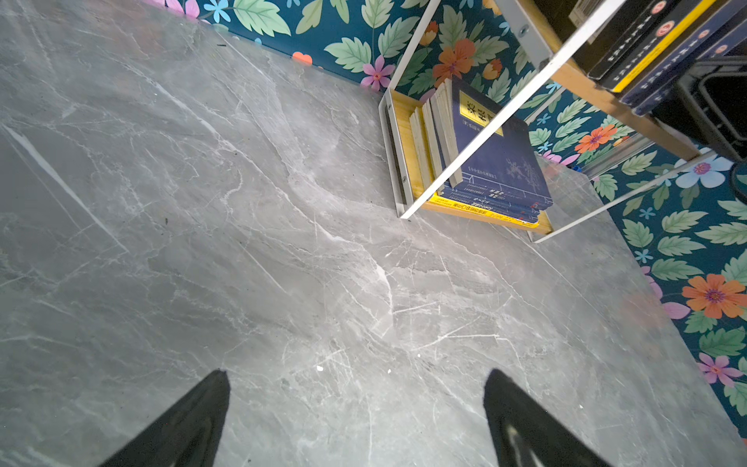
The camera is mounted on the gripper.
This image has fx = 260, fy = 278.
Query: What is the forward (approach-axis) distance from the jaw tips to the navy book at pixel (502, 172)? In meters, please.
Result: 0.268 meters
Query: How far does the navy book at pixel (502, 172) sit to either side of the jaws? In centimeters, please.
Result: Right 18.7 centimeters
